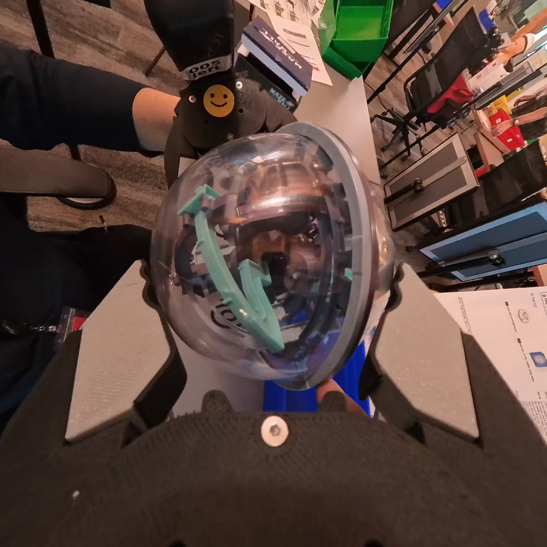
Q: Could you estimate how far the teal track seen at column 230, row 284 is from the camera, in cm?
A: Looks like 10.2cm.
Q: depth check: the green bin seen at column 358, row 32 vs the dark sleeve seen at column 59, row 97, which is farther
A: The green bin, I'd say.
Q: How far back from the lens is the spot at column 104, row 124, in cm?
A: Estimated at 30.1cm.
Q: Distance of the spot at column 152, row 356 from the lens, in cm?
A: 7.0cm, roughly.
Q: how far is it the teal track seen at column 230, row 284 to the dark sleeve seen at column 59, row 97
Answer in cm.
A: Straight line: 38.3cm.
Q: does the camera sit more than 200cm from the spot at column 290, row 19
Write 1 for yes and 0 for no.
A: 0
